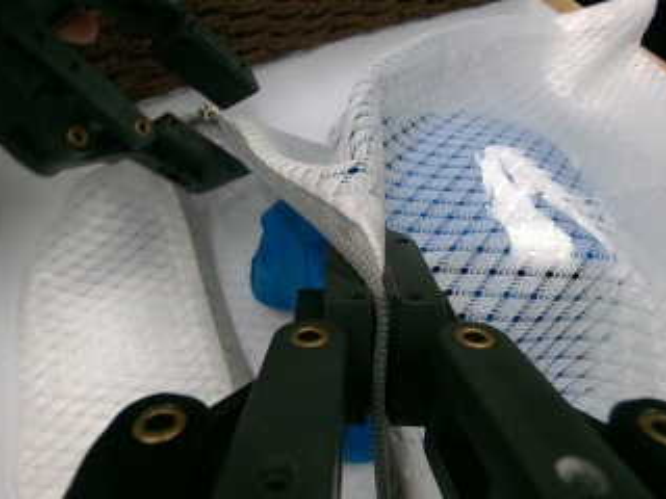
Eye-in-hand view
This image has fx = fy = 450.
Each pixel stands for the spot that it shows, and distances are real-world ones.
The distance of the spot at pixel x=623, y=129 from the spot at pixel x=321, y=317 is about 26.6 cm.
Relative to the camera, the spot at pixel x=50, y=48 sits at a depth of 11.4 cm.
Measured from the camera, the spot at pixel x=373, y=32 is 31.9 cm away.
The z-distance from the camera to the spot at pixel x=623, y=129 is 27.0 cm.
